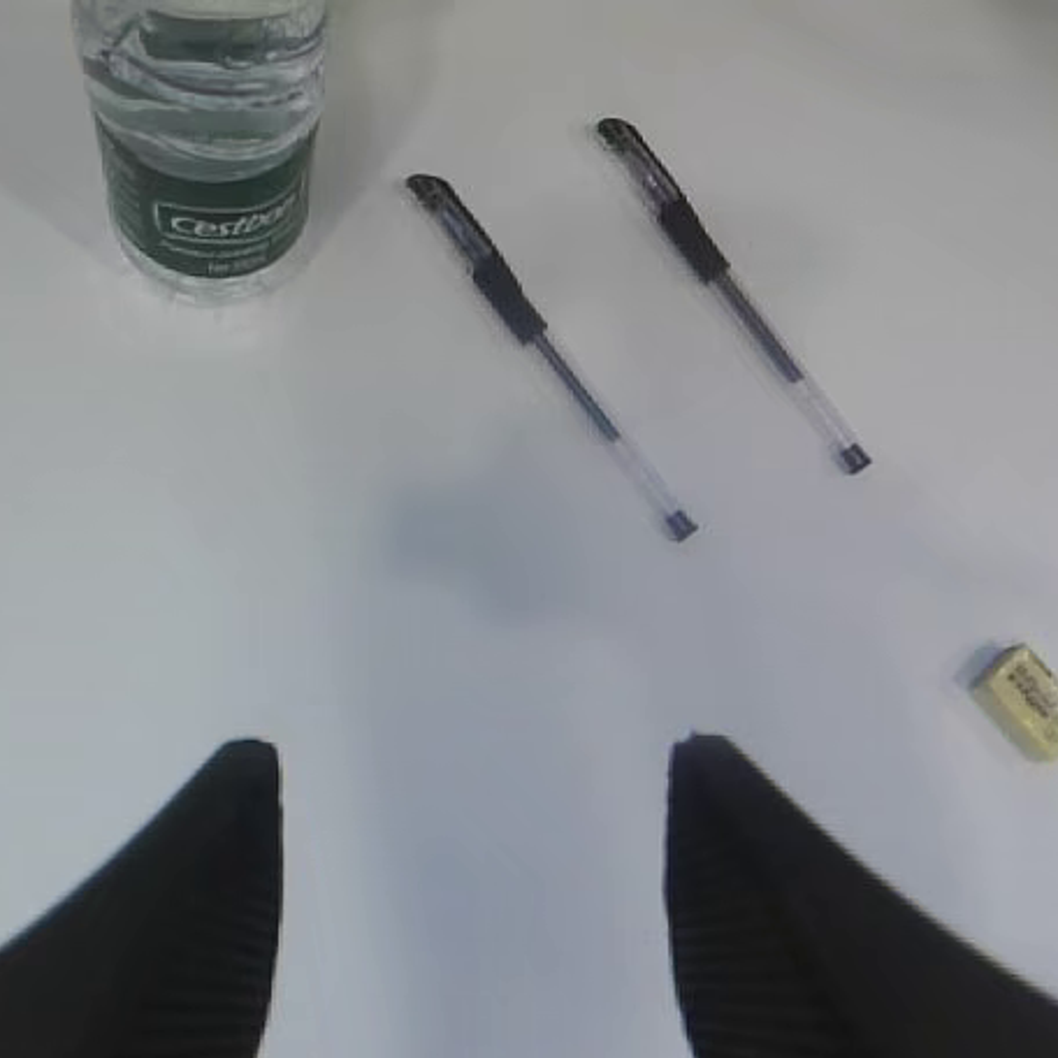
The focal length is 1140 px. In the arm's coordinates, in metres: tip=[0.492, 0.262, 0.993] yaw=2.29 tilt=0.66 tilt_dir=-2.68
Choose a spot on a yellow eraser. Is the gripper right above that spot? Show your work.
Yellow eraser: at (1019, 690)
Where the gripper would land: (315, 825)
Gap right in the image ~ 0.222 m
Gap up in the image ~ 0.045 m
Image right, in the arm's axes = (cos(yaw), sin(yaw)) = (cos(2.29), sin(2.29)) = (-0.659, 0.752)
Image up, in the arm's axes = (-sin(yaw), cos(yaw)) = (-0.752, -0.659)
Move = gap right * image right + gap up * image up = 0.222 * (-0.659, 0.752) + 0.045 * (-0.752, -0.659) = (-0.180, 0.137) m
Goal = tip + move = (0.492, 0.262) + (-0.180, 0.137) = (0.312, 0.399) m
Distance to move = sqrt((-0.180)**2 + 0.137**2) = 0.226 m
Lined up (within 0.02 m)? 0.226 >= 0.02, so no
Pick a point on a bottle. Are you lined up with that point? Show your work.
Bottle: at (205, 87)
Where the gripper would land: (315, 825)
Gap right in the image ~ -0.041 m
Gap up in the image ~ 0.163 m
Image right, in the arm's axes = (cos(yaw), sin(yaw)) = (cos(2.29), sin(2.29)) = (-0.659, 0.752)
Image up, in the arm's axes = (-sin(yaw), cos(yaw)) = (-0.752, -0.659)
Move = gap right * image right + gap up * image up = -0.041 * (-0.659, 0.752) + 0.163 * (-0.752, -0.659) = (-0.096, -0.138) m
Goal = tip + move = (0.492, 0.262) + (-0.096, -0.138) = (0.396, 0.124) m
Distance to move = sqrt((-0.096)**2 + (-0.138)**2) = 0.168 m
Lined up (within 0.02 m)? 0.168 >= 0.02, so no
